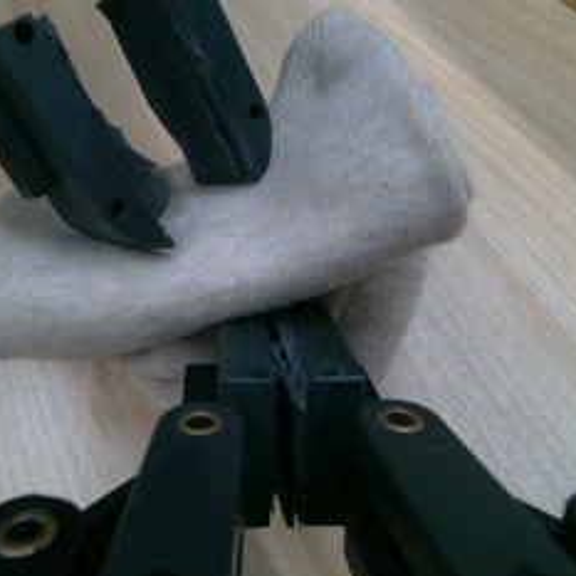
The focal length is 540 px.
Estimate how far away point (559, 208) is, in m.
0.131
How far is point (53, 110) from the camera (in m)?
0.076
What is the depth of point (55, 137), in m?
0.077
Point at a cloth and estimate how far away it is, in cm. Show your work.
Position in the image: (322, 231)
Edge pixels: (67, 357), (452, 134)
Size in pixels = √((452 − 67)² + (357 − 134)²) = 445 px
Actual size ≈ 6.8 cm
Distance from the camera = focal length × actual size / size in pixels = 540 × 6.8 / 445 = 8.3 cm
